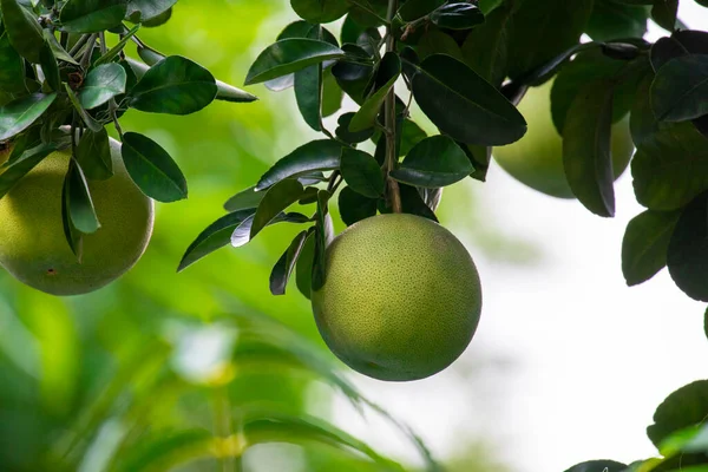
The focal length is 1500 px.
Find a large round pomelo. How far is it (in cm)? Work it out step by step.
Pixel: (398, 297)
Opposite edges: (397, 380), (399, 215)
Apparent span = √((399 - 397)² + (380 - 215)²) = 165 px
True span ≈ 14.0 cm
Distance from the camera = focal length · true span / apparent span = 1500 · 14.0 / 165 = 127.3 cm
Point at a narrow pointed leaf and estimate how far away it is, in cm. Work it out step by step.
Pixel: (465, 103)
Opposite edges: (417, 70), (519, 138)
Apparent span = √((519 - 417)² + (138 - 70)²) = 123 px
True span ≈ 10.7 cm
Distance from the camera = focal length · true span / apparent span = 1500 · 10.7 / 123 = 130.5 cm
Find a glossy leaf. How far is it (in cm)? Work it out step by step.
Pixel: (590, 148)
Opposite edges: (589, 85), (594, 212)
Apparent span = √((594 - 589)² + (212 - 85)²) = 127 px
True span ≈ 12.5 cm
Distance from the camera = focal length · true span / apparent span = 1500 · 12.5 / 127 = 147.6 cm
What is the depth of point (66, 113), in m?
1.273
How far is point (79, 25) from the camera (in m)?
1.206
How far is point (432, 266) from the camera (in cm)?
126.2
